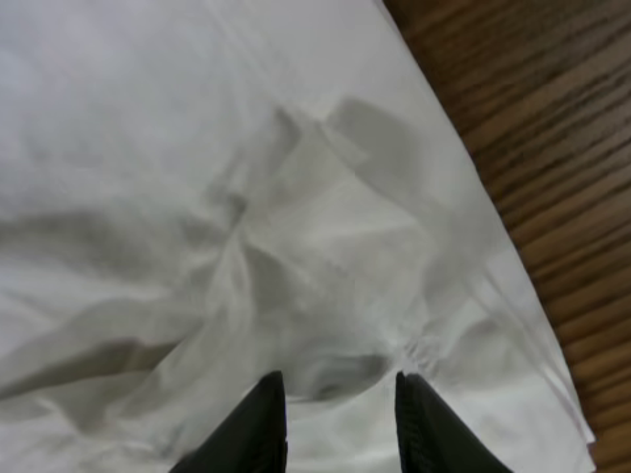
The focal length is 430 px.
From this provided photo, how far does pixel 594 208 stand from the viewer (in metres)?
0.091

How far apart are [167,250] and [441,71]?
2.87 inches

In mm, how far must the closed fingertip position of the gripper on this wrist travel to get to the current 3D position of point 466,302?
36

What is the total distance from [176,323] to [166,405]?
26mm

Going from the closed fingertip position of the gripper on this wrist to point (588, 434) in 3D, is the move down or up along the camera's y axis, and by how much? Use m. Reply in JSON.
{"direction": "down", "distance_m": 0.026}

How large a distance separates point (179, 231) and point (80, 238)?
2.4 cm

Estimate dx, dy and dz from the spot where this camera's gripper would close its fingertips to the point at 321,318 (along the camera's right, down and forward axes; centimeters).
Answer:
(-0.6, -1.4, 1.2)

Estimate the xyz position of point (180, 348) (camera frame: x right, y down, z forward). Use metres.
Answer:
(-0.035, 0.029, 0.115)

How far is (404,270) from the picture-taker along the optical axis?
0.100 m

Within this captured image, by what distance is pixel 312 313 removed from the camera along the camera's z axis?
106 mm

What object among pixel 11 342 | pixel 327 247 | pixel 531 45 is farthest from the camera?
pixel 11 342

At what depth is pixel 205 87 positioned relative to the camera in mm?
87

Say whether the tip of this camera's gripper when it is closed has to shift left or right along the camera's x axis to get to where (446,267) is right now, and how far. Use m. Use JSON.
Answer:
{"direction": "right", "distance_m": 0.023}

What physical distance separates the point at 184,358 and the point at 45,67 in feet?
0.241

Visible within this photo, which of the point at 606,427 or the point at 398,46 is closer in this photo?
the point at 398,46

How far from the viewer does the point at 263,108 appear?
0.287ft

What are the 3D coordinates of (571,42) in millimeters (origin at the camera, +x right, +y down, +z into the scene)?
(48, -37, 76)

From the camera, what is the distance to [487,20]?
7.6cm

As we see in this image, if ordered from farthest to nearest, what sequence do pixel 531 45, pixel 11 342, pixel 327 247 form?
pixel 11 342 > pixel 327 247 > pixel 531 45

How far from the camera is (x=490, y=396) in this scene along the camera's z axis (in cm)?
11.5

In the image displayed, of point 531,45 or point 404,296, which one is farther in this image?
point 404,296

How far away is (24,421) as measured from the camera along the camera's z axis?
0.132 metres

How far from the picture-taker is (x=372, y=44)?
0.080 metres

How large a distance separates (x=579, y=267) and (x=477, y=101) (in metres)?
0.049

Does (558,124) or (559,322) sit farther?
(559,322)

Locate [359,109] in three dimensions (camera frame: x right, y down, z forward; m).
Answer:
(0.009, -0.026, 0.086)

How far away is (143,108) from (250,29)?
2.8 centimetres
